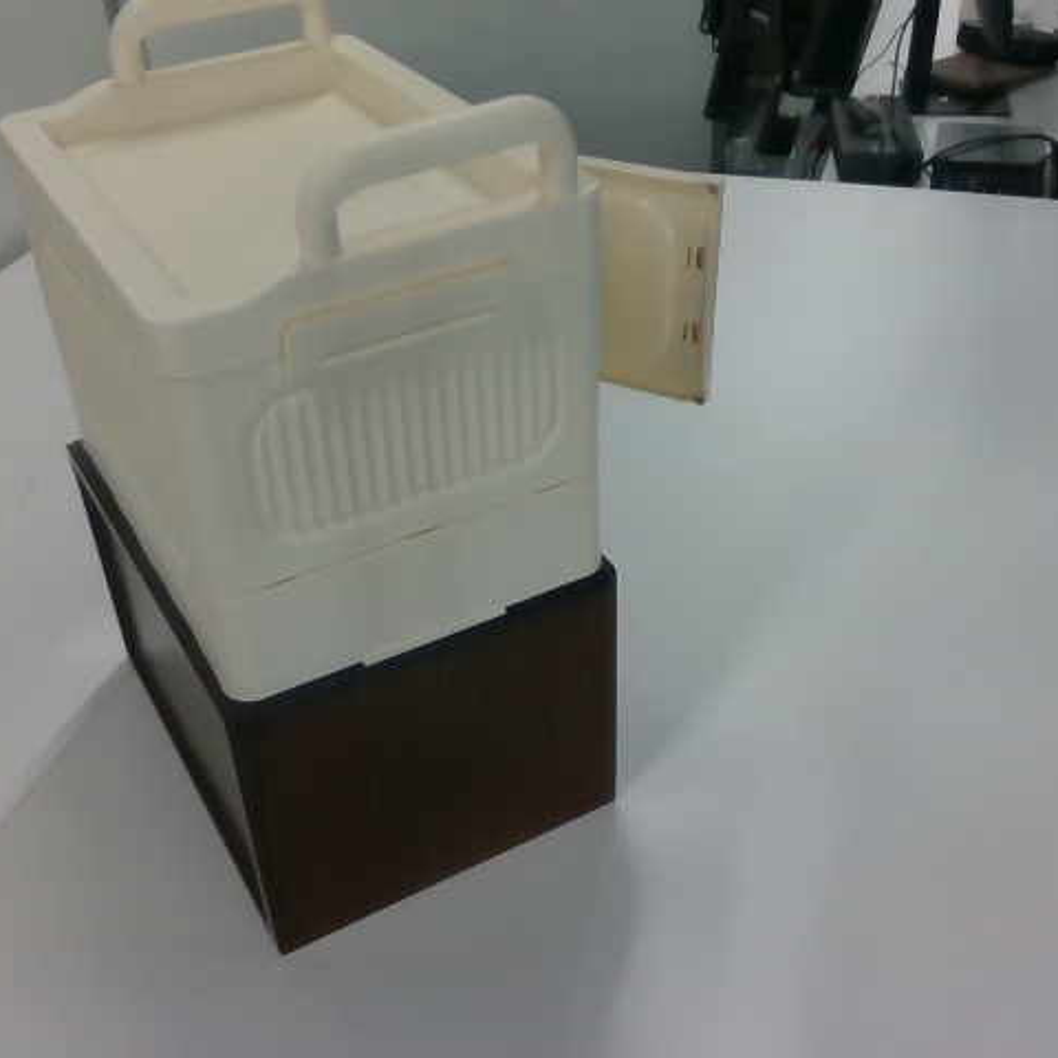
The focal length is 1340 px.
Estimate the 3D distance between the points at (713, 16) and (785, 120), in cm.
10.6
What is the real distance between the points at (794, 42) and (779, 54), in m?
0.011
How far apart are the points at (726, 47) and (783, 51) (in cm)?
7.1
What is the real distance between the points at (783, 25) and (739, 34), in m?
0.079
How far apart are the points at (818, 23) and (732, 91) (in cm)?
11.5
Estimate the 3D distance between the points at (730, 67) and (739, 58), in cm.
0.8
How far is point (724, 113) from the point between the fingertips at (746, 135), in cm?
3.4
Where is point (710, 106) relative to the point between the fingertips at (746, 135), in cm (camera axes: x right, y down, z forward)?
-1.8, -2.4, 2.0
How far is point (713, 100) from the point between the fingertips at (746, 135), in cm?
3.7
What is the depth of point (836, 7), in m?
0.723
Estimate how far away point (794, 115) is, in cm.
77.6
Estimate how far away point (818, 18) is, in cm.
73.2
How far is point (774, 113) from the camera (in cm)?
77.9
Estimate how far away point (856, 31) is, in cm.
73.5
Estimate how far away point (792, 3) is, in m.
0.758
